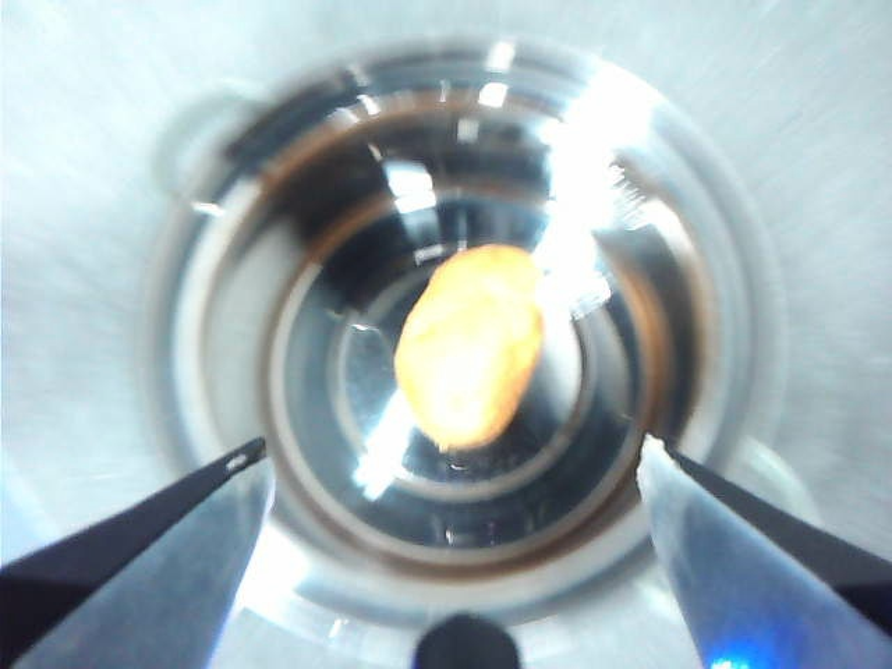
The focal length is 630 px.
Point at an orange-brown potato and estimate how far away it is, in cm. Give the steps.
Pixel: (471, 346)
Endpoints: (430, 438), (512, 246)
Size in the image = √((512 − 430)² + (438 − 246)²) = 209 px
Real size ≈ 9.2 cm
Distance from the camera = focal length × real size ÷ size in the image = 630 × 9.2 ÷ 209 = 27.7 cm
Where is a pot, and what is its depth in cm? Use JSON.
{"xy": [183, 322], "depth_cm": 25.0}
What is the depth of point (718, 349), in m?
0.237
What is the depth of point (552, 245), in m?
0.304
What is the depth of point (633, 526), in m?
0.262
